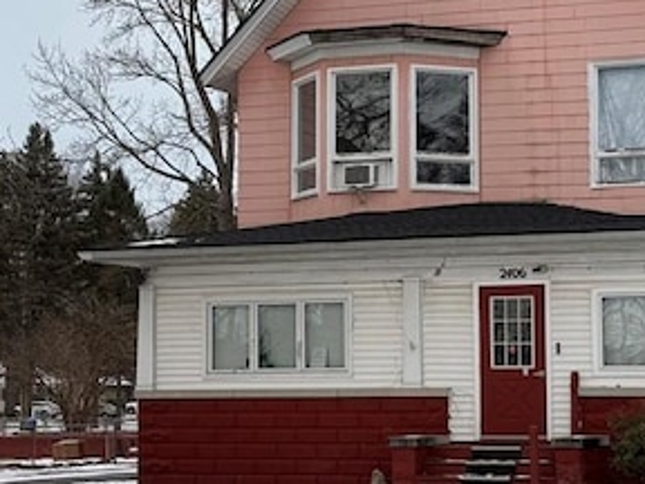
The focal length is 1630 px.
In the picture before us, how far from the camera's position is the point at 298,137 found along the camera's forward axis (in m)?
24.1

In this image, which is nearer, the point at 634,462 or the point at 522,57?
the point at 634,462

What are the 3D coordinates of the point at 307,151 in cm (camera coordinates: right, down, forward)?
(-21, -134, 2401)

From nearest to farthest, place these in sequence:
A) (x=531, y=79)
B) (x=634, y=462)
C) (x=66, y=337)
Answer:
1. (x=634, y=462)
2. (x=531, y=79)
3. (x=66, y=337)

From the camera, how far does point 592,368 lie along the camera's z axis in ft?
67.9

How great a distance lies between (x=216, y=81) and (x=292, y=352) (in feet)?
18.1

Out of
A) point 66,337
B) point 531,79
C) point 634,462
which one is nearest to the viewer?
point 634,462

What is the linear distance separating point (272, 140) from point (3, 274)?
4522cm

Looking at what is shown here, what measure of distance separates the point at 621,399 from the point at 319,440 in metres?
4.08

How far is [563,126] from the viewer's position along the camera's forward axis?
2298cm

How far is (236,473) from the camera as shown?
22200 mm

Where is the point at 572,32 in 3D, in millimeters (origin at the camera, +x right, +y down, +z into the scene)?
(3551, -2975, 23030)

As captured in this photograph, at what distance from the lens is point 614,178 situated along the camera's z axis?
74.6 feet

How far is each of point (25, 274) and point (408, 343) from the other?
4852 cm

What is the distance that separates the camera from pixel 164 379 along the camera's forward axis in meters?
22.8

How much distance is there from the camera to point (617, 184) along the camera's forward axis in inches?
894

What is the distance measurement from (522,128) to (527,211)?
169 cm

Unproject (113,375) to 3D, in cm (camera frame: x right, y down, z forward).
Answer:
(-698, 443, 5473)

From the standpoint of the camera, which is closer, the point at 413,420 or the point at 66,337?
the point at 413,420

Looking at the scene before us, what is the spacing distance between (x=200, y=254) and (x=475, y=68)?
4.83 meters

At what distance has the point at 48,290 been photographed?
2712 inches

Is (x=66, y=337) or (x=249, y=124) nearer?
(x=249, y=124)

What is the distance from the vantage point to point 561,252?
816 inches
